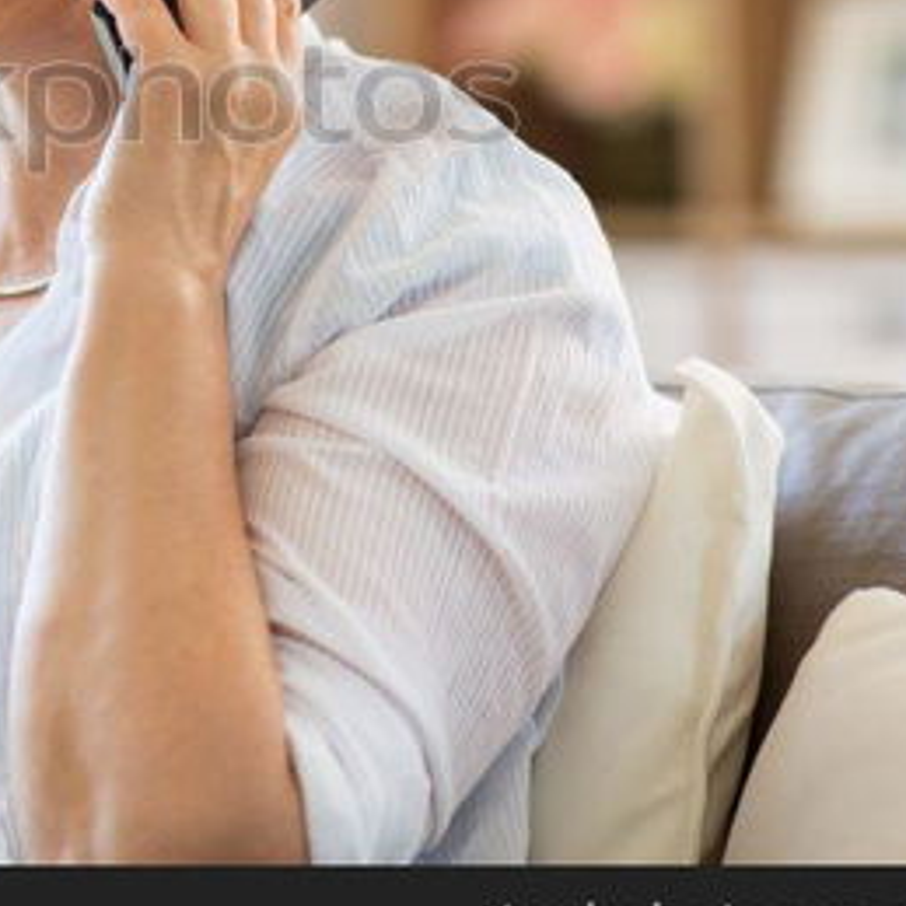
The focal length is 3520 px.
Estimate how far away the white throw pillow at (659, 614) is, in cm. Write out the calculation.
Edge pixels: (741, 381), (604, 866)
Actual size ≈ 21.2 cm
Size in pixels = √((741 - 604)² + (866 - 381)²) = 504 px
Depth = focal length · actual size / size in pixels = 3520 · 21.2 / 504 = 148.1 cm
